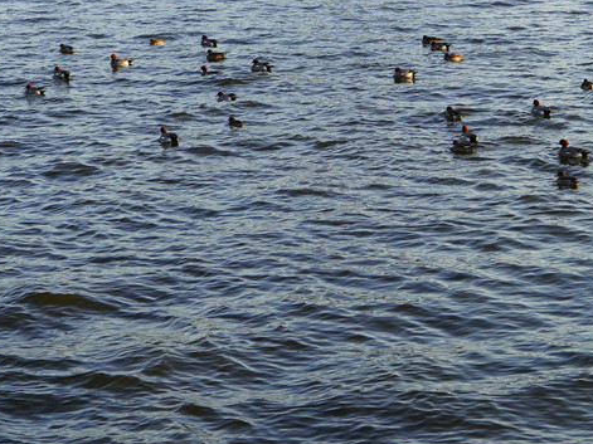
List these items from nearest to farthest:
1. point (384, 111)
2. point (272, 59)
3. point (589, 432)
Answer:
point (589, 432) → point (384, 111) → point (272, 59)

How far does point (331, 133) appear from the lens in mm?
22603

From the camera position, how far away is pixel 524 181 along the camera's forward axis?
766 inches

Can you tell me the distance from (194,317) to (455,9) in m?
21.6

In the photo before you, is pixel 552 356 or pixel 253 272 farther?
pixel 253 272

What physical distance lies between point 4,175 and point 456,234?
25.5ft

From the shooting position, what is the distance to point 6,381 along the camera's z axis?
13503 millimetres

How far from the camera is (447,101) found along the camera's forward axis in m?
24.5

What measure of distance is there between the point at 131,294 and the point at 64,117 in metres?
9.81

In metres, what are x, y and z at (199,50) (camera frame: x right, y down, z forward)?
(-2.23, -3.95, 30.36)

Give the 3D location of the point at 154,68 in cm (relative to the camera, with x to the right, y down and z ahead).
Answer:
(-309, -334, 2870)

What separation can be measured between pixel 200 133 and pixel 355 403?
11.1 metres

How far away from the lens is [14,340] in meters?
14.6

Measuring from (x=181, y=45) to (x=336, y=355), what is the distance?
1839 centimetres

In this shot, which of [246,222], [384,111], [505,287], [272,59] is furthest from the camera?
[272,59]

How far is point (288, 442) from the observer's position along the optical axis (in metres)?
12.0

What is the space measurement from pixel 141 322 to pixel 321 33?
1835cm

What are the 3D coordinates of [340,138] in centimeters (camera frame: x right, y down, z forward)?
(75, -141, 2224)

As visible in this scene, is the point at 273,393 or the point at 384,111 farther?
the point at 384,111

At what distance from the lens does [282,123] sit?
23.5 metres

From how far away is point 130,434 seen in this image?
12.3 metres

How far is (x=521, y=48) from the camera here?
29.1 metres

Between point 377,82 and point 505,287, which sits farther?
point 377,82
